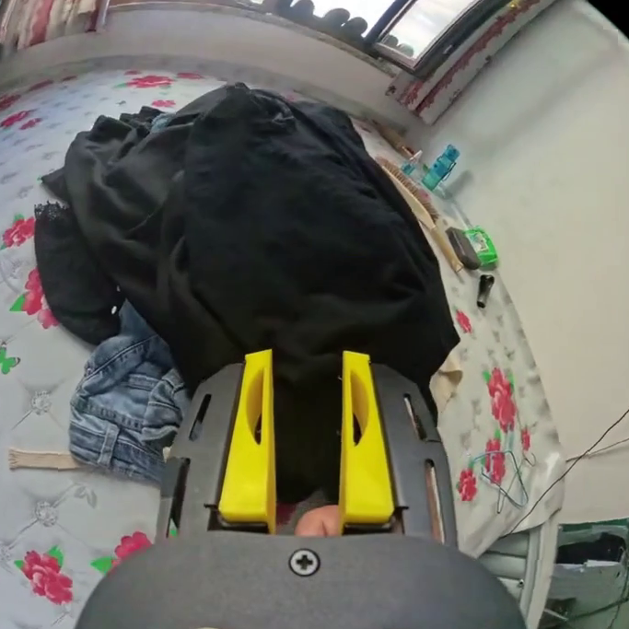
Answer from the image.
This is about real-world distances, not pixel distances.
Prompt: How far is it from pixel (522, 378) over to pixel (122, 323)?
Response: 1.401 m

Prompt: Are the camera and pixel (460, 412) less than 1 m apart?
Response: yes

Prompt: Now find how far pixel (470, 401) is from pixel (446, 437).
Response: 0.183 m

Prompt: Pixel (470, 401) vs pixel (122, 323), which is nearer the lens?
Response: pixel (122, 323)

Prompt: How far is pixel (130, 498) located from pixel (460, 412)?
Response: 0.789 m

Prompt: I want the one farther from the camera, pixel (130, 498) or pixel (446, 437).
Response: pixel (446, 437)

